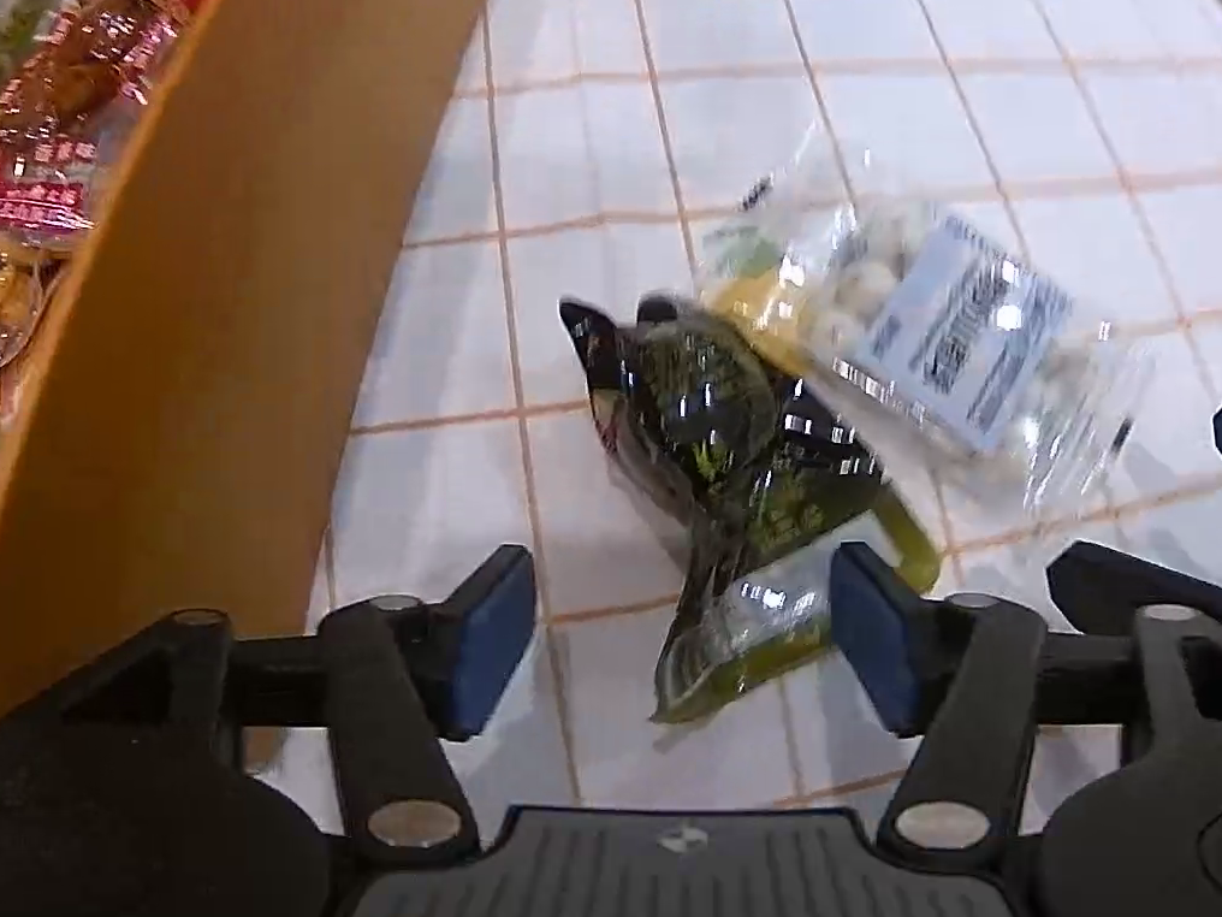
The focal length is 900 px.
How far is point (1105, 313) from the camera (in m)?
0.237
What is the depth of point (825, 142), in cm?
24.8
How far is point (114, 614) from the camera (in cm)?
9.8
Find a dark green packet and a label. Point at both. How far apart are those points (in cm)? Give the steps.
Dark green packet: at (721, 435), depth ~ 17.5 cm
Label: at (967, 325), depth ~ 20.8 cm
Offset across the image ~ 6.5 cm
Depth offset = 20.8 - 17.5 = 3.3 cm
Straight-line distance = sqrt(offset across the image**2 + depth offset**2) = sqrt(6.5**2 + 3.3**2) = 7.3 cm
